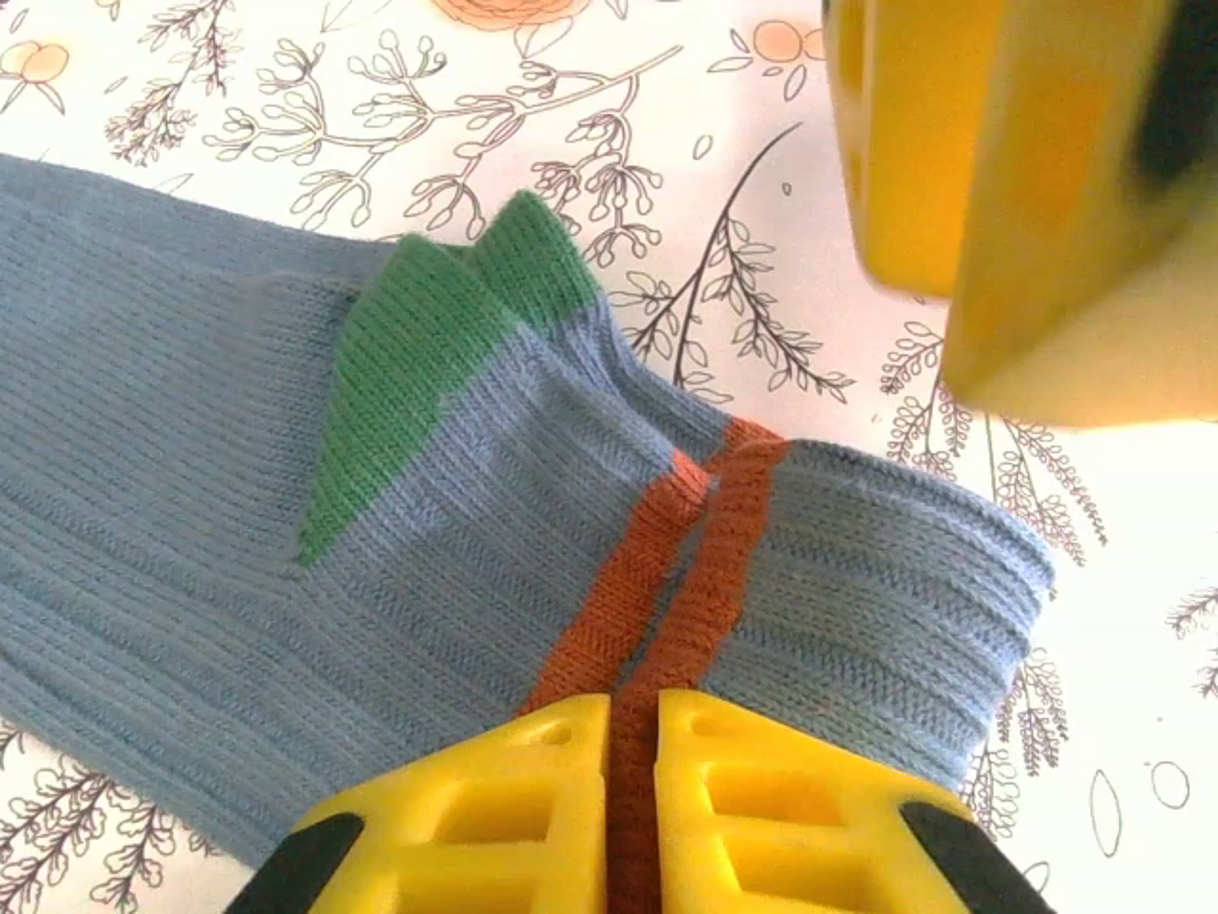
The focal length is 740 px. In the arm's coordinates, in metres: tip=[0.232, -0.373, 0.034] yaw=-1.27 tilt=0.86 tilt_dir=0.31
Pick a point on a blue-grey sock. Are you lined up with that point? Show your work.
Blue-grey sock: pixel (193, 516)
Where the gripper would land if it went straight down: (631, 737)
Gap right in the picture: about -0.068 m
Gap up in the picture: about 0.033 m
Picture right, in the arm's axes = (cos(yaw), sin(yaw)) = (cos(-1.27), sin(-1.27)) = (0.296, -0.955)
Picture up, in the arm's axes = (-sin(yaw), cos(yaw)) = (0.955, 0.296)
Move = gap right * picture right + gap up * picture up = -0.068 * (0.296, -0.955) + 0.033 * (0.955, 0.296) = (0.011, 0.075) m
Target = tip + move = (0.232, -0.373) + (0.011, 0.075) = (0.243, -0.298) m
Length of the move = sqrt(0.011^2 + 0.075^2) = 0.076 m
Lined up (within 0.02 m)? 0.076 >= 0.02, so no
